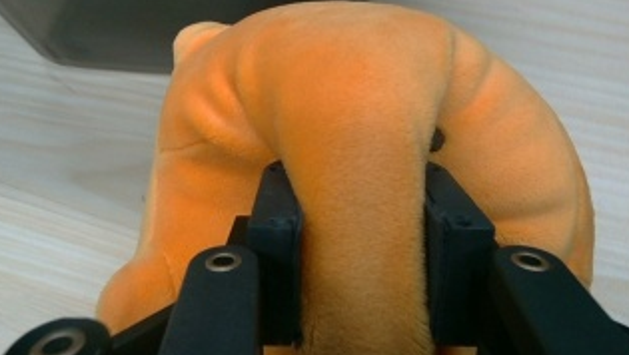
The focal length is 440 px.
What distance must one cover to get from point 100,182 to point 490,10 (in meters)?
0.253

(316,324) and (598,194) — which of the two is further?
(598,194)

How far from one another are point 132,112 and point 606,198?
25.0 cm

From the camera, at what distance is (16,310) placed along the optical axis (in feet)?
0.625

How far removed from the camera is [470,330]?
7.6 cm

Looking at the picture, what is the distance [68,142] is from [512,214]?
0.223 metres

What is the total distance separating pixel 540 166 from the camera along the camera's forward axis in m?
0.096

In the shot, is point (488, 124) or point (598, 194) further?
point (598, 194)

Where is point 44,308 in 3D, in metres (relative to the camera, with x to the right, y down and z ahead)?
(-0.118, 0.057, 0.191)

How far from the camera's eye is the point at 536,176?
0.315ft

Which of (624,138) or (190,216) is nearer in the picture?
(190,216)

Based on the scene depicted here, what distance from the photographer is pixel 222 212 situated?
10.8 cm

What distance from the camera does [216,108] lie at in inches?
3.94

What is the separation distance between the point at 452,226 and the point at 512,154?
35mm

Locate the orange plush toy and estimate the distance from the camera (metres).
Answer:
(360,122), 0.081 metres

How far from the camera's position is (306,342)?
0.261 feet

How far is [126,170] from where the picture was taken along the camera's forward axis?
0.223 meters

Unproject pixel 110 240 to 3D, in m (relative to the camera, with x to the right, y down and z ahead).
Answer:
(-0.096, 0.030, 0.205)
